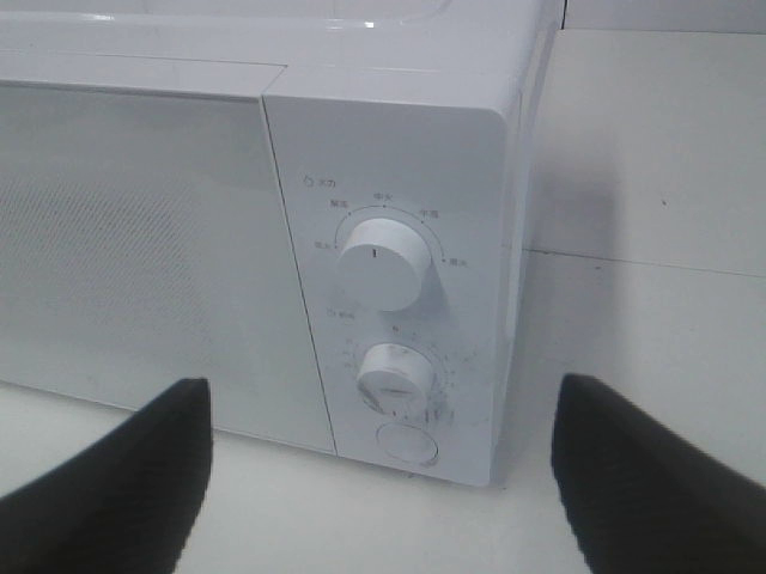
**Question:** Please tell me the depth of the microwave as seen from the camera.
**Answer:** Around 0.257m.

**Question:** More than 0.021m wide: is that true of the round button at (384, 262)? (yes/no)
**Answer:** Yes.

**Question:** What depth would a depth sensor at the camera report for the round button at (384, 262)?
**Answer:** Around 0.240m.

